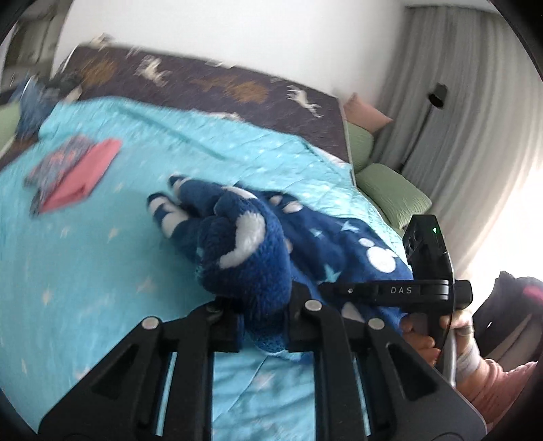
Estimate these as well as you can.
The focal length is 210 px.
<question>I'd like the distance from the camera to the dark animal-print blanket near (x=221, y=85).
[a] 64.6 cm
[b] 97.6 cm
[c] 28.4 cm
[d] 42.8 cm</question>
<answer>b</answer>
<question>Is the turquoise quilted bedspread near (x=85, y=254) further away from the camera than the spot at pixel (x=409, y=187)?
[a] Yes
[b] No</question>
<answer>b</answer>
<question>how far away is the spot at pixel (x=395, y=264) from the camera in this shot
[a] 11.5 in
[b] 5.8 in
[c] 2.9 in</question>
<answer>a</answer>
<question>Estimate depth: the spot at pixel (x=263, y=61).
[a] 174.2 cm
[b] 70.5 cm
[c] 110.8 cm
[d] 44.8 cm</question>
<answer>c</answer>
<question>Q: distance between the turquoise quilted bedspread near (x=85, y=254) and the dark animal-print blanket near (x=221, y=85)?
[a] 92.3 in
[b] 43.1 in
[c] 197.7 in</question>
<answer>b</answer>
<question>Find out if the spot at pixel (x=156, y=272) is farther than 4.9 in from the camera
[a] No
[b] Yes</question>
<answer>b</answer>
